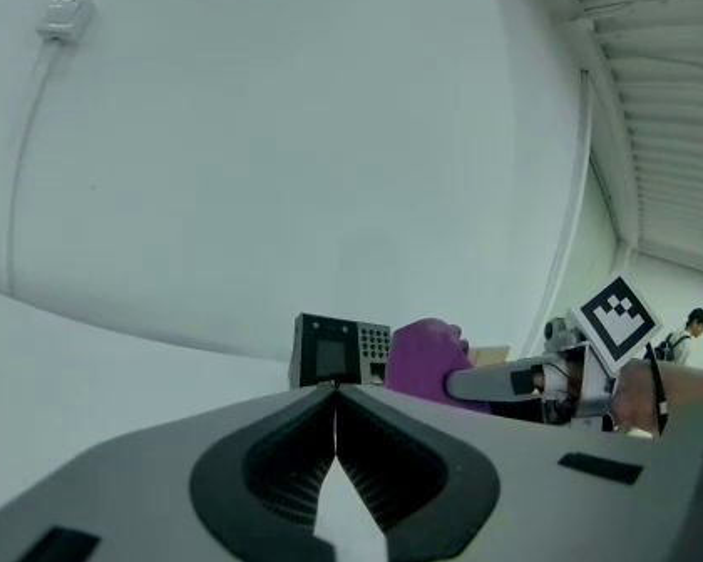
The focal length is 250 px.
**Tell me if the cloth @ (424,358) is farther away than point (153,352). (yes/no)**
No

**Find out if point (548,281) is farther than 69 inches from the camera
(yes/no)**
No

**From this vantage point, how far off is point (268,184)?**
Looks like 0.427 metres.

